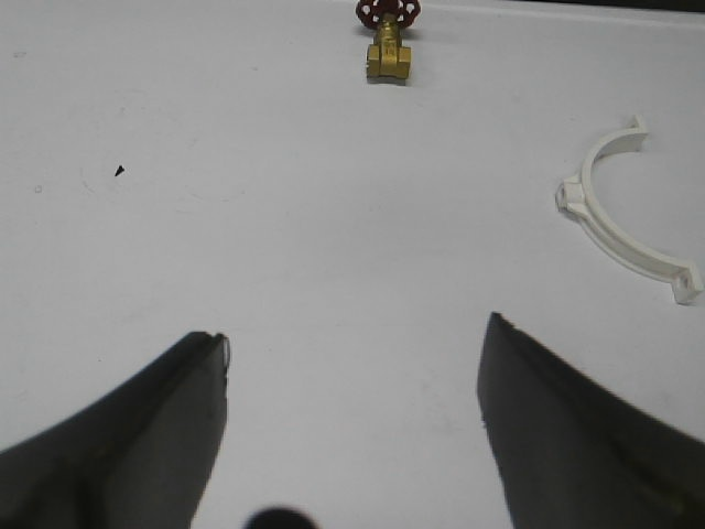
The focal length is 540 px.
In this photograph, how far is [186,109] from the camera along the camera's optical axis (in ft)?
1.341

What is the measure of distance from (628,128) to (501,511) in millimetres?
287

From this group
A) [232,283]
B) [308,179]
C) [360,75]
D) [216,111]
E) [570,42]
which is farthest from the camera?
[570,42]

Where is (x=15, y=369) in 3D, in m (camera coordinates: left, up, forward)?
(0.183, -0.070, 0.295)

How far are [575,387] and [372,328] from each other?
235 mm

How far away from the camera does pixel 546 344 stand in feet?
1.069

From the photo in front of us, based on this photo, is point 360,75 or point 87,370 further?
point 360,75

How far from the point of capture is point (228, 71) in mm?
436

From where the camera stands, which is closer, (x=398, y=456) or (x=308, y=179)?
(x=398, y=456)

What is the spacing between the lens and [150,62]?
434 mm

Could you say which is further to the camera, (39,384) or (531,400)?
(39,384)

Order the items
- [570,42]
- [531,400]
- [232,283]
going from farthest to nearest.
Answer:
[570,42]
[232,283]
[531,400]

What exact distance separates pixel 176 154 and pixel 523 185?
0.250m

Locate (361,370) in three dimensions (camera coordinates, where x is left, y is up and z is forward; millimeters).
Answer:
(-5, -75, 309)

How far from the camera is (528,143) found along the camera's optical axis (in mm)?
416

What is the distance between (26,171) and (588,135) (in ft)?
1.345

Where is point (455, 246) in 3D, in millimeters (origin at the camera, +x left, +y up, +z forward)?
(-68, -4, 360)

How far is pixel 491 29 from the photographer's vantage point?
49.1 cm

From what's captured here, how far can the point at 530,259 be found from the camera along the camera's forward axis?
359mm

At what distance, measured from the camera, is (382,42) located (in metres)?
0.431

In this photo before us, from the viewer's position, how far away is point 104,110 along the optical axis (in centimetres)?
40.2

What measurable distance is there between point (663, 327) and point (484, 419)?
269mm
